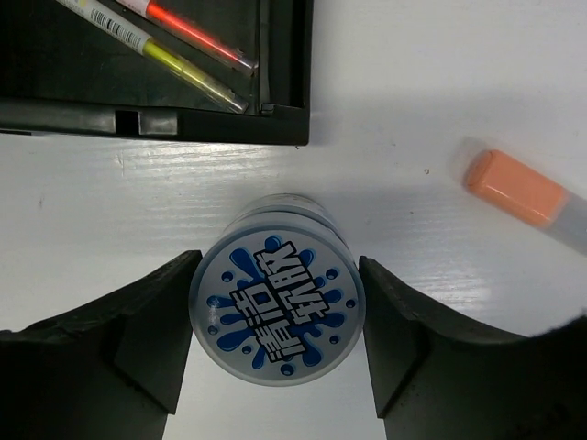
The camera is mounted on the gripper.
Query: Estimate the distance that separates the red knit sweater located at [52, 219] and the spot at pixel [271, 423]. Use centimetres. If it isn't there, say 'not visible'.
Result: not visible
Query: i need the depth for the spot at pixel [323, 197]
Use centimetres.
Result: roughly 19.0 cm
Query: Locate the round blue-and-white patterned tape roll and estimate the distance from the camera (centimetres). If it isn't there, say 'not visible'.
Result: [276, 316], 12.1 cm
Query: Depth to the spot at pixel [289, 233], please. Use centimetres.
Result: roughly 11.2 cm
